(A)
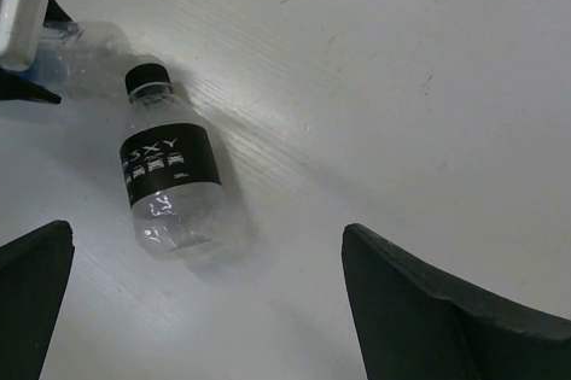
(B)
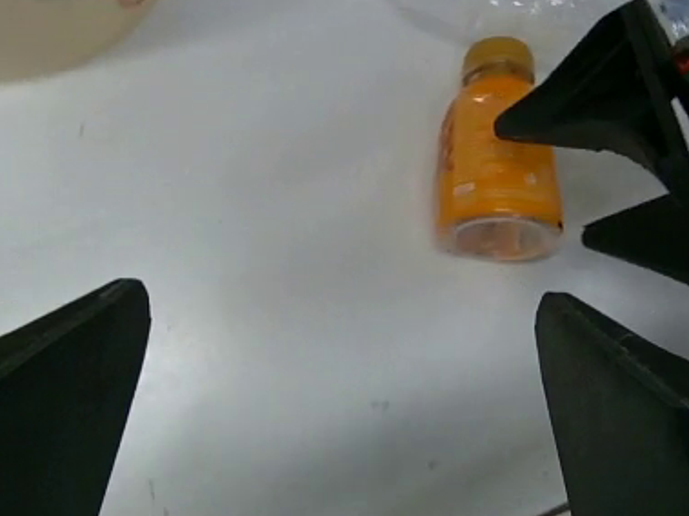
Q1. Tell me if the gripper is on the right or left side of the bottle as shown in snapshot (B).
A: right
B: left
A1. B

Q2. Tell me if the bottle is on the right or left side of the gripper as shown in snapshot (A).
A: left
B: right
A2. A

